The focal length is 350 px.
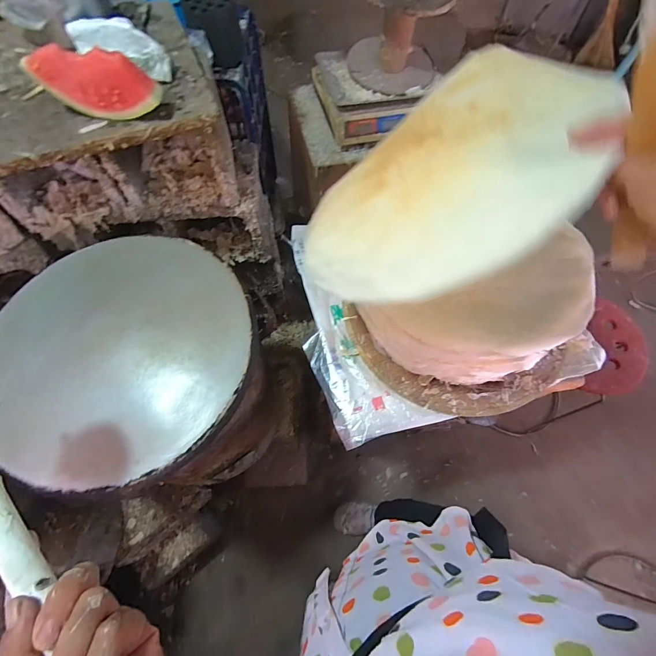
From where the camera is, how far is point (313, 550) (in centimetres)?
107.4

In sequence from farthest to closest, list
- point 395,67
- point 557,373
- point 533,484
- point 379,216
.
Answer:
1. point 533,484
2. point 395,67
3. point 557,373
4. point 379,216

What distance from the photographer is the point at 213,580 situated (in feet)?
3.396

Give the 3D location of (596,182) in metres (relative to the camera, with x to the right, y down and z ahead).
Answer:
(0.206, -0.112, 0.268)

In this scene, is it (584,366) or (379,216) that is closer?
(379,216)

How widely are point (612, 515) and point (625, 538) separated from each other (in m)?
0.069

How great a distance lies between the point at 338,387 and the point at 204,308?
26.6 cm

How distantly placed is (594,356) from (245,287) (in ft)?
2.658

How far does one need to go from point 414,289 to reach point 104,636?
0.331m

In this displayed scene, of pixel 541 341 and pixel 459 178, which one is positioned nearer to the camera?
pixel 459 178

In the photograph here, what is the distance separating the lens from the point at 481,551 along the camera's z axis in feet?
1.232

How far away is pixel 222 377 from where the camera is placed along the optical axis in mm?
489

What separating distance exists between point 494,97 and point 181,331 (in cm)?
49.3

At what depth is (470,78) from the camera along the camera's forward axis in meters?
0.431

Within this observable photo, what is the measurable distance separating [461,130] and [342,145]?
2.138 feet

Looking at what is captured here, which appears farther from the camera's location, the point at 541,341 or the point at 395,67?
the point at 395,67

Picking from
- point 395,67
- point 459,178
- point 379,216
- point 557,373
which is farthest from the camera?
point 395,67

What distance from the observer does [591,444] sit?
1259 millimetres

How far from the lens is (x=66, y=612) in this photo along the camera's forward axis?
19.8cm

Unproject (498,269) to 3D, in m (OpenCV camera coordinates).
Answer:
(0.150, -0.052, 0.308)

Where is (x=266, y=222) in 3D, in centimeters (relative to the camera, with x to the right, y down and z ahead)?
(-15.6, -26.8, 88.6)

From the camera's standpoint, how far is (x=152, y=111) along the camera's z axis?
48.8cm

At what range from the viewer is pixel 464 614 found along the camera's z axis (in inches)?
8.97
